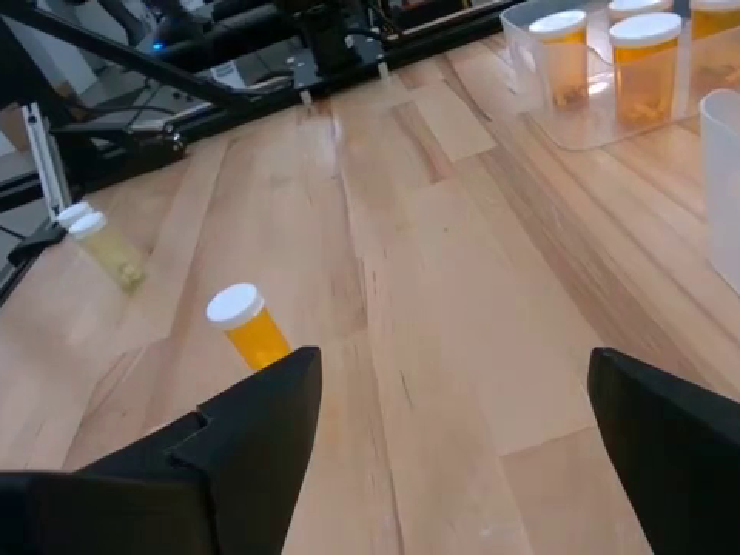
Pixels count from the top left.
I'm wondering whether the round white cap at [235, 307] is less wide than 6.3 centimetres. True or false? -> true
How far is the round white cap at [235, 307] from where the picture was taken, in cm? -> 23.7 centimetres
